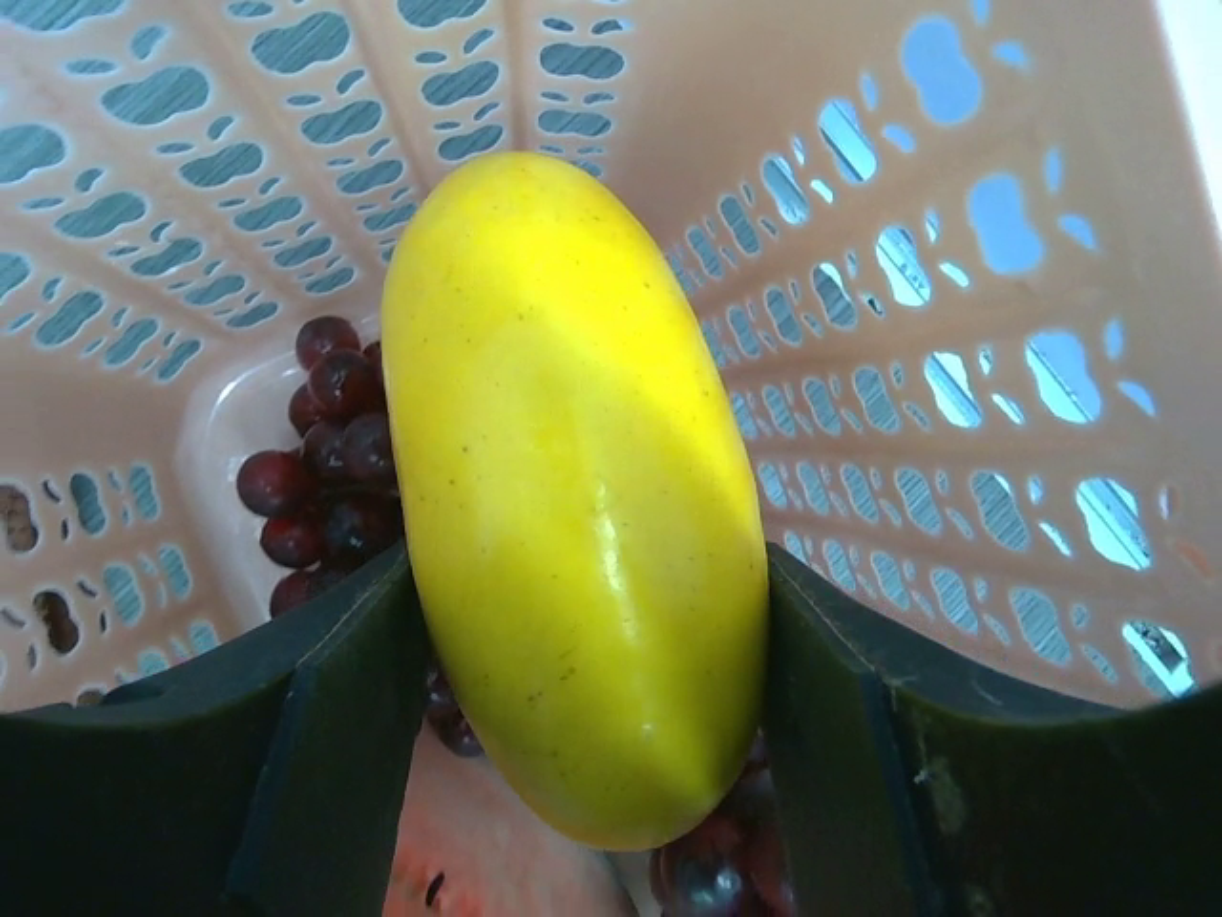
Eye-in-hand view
Measured end to end, the smooth yellow fruit at column 575, row 480 is approximately 11 cm.
The smooth yellow fruit at column 575, row 480 is roughly 5 cm across.
The red-pink slice at column 506, row 885 has a depth from the camera of 19 cm.
